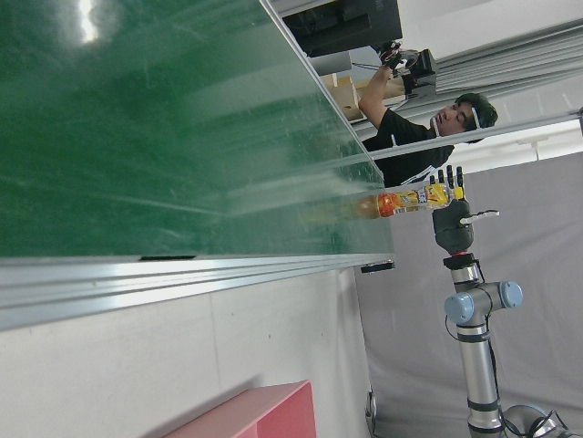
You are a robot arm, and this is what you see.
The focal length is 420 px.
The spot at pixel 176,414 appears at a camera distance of 506 mm.
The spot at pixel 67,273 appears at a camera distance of 142 mm.
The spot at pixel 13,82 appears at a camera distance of 130 mm.
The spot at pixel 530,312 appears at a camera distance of 1483 mm.
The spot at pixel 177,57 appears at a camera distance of 227 mm.
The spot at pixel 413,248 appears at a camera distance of 1616 mm.
